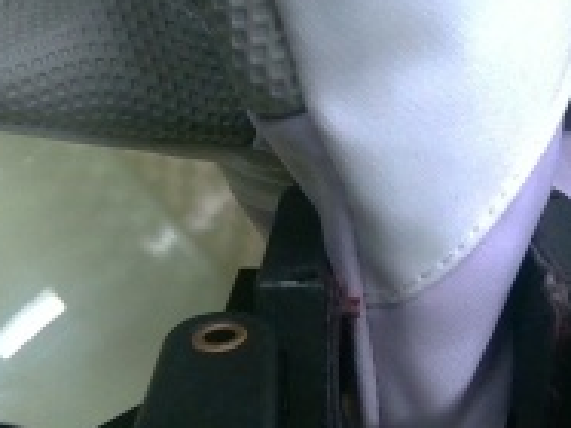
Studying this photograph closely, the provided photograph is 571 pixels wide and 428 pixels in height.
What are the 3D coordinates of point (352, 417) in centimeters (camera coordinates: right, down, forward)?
(0.9, 2.7, 8.9)

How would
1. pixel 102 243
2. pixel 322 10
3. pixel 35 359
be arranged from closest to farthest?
1. pixel 322 10
2. pixel 35 359
3. pixel 102 243

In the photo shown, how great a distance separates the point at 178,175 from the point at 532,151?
0.788 ft

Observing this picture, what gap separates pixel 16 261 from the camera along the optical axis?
277 mm

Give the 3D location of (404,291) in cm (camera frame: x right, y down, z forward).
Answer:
(1.4, 0.9, 7.7)

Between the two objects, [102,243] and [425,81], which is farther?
[102,243]

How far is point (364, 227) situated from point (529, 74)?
2.6cm

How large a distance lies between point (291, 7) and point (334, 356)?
41mm

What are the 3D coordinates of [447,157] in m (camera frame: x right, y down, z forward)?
(0.018, -0.006, 0.073)

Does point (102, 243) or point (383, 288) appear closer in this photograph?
point (383, 288)

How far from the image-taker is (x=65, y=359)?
263 millimetres

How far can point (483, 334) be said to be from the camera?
3.23 inches

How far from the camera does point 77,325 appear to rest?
0.27 m

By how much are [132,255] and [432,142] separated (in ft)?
0.75

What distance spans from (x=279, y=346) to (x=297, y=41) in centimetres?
3.3

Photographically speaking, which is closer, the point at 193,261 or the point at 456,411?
the point at 456,411

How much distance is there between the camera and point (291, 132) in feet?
0.24

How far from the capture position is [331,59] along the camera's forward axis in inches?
2.68

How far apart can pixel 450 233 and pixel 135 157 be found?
0.806 ft

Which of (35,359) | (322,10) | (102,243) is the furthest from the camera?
(102,243)

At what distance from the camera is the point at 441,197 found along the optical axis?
74 millimetres

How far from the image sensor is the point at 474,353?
0.08m

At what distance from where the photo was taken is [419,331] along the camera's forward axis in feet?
0.26
